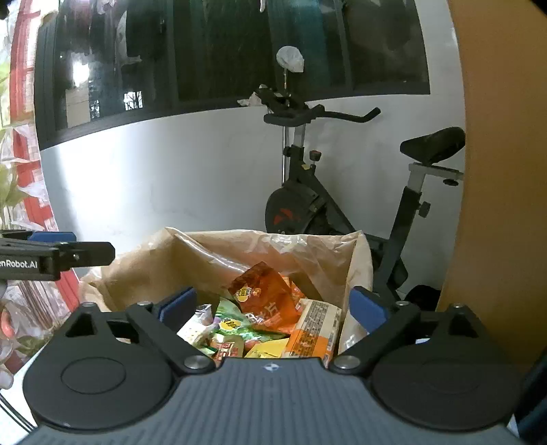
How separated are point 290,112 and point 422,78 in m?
0.607

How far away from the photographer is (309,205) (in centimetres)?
114.5

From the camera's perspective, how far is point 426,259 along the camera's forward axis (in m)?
1.035

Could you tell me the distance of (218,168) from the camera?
1.343 metres

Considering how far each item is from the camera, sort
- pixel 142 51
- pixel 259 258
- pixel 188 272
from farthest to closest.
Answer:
pixel 142 51 → pixel 188 272 → pixel 259 258

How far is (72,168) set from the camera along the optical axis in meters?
0.875

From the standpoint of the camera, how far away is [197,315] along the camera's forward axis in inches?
13.56

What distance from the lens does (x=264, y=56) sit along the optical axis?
57.32 inches

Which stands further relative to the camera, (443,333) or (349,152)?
(349,152)

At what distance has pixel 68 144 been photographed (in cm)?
83.8

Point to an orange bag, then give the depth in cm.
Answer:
[265,290], 28.4 cm

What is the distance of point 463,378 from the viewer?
39 mm

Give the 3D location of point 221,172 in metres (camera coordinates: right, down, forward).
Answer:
(-0.280, -0.284, 1.355)

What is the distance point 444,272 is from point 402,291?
26.7 cm

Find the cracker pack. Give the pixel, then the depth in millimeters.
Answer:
(192, 330), 301 millimeters

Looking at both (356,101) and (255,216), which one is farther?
(255,216)

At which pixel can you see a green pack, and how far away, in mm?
(235, 323), 338 mm

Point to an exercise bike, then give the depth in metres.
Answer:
(307, 205), 1.158 metres

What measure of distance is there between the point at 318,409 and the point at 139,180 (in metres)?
1.264

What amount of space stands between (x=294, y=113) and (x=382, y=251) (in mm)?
683

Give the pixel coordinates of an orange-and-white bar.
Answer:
[314, 329]

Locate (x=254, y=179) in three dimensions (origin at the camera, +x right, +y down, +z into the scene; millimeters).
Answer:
(-107, -264, 1484)
